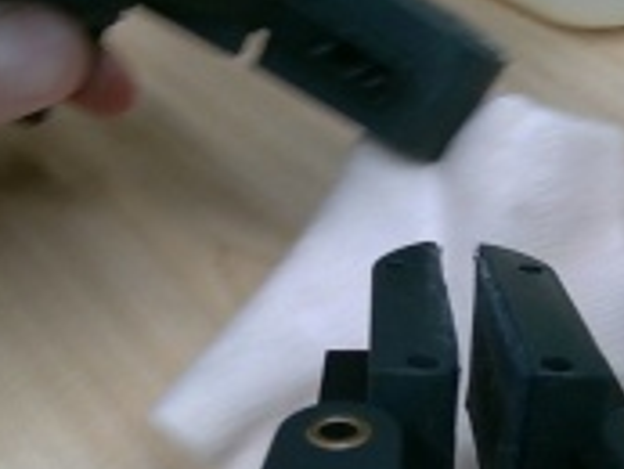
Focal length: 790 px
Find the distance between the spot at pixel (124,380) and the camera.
~0.156 meters
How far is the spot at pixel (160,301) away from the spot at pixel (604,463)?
~0.117 meters
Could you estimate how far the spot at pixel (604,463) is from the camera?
~0.064 meters
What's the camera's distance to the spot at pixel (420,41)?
~0.133 meters
